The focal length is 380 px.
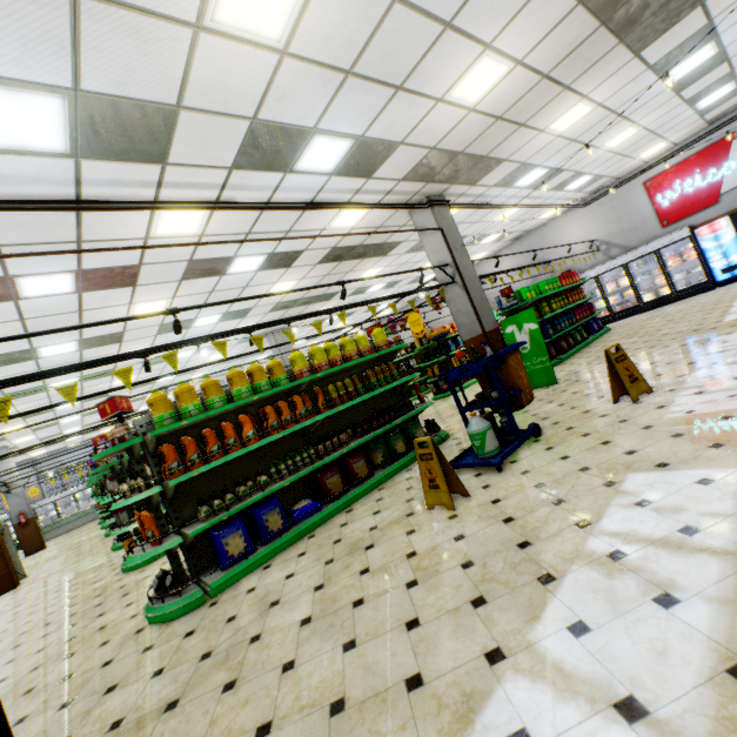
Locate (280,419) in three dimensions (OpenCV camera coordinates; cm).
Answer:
(-126, 72, 539)

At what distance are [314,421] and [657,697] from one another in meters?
4.35

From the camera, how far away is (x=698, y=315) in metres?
8.97

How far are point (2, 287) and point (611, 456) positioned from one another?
854 cm

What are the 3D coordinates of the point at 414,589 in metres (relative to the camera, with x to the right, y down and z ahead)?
(0.34, 1.62, 2.77)

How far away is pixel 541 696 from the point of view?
1632 mm

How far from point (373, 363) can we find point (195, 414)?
3.36 meters

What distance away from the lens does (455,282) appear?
8.80 meters

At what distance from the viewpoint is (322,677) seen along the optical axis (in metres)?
2.27

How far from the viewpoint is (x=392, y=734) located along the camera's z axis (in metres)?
1.74

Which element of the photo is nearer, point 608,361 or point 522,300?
point 608,361

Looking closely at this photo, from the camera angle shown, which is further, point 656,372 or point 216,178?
point 656,372

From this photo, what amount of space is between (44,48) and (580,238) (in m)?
17.3

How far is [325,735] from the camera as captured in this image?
1.88 m

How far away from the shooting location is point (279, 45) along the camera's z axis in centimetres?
378

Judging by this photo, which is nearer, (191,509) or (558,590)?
(558,590)

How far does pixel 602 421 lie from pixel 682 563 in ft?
9.43

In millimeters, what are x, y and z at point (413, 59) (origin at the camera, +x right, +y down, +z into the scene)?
(553, -3813, 4626)

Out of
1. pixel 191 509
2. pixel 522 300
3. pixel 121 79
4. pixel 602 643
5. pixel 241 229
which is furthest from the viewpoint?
pixel 522 300

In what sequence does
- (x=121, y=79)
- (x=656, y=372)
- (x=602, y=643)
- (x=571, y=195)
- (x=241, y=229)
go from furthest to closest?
(x=571, y=195), (x=241, y=229), (x=656, y=372), (x=121, y=79), (x=602, y=643)

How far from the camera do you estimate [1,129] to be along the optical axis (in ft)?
11.6

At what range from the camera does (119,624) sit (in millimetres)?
4431

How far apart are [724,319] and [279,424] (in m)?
8.82
